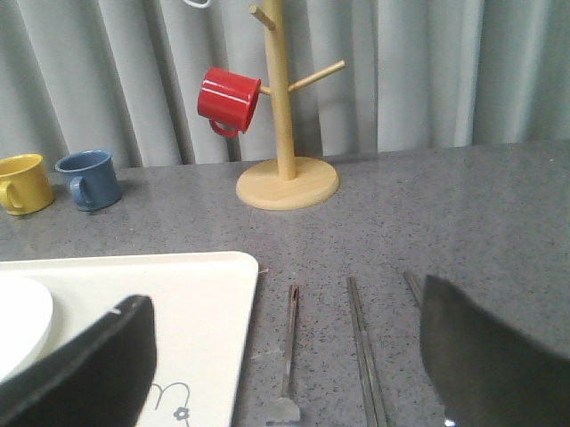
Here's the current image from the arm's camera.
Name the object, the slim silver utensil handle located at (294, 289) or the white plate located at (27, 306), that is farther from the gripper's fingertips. white plate
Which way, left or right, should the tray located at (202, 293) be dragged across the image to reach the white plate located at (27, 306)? left
